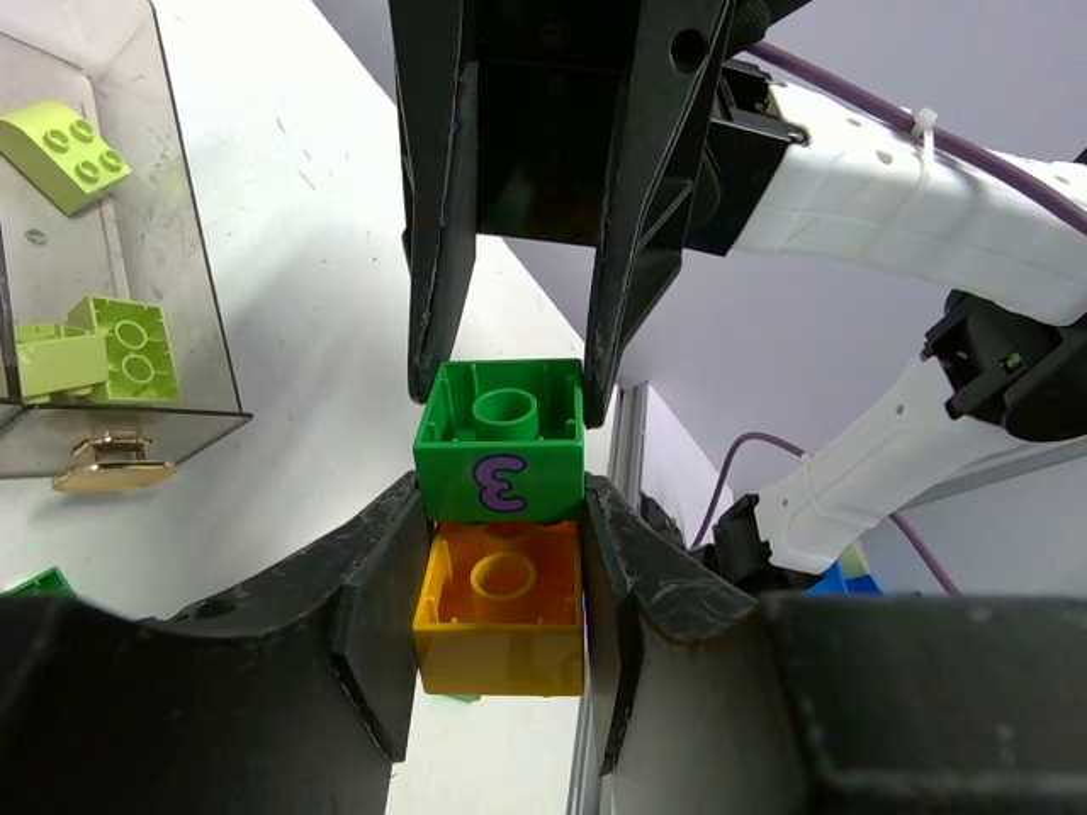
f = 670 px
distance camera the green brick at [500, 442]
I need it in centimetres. Estimated at 12.6 cm.
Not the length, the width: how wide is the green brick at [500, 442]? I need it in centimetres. 3.3 cm, roughly.
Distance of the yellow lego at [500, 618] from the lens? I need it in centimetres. The depth is 12.6 cm.
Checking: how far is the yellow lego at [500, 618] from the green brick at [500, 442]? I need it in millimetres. Best guess: 33 mm.
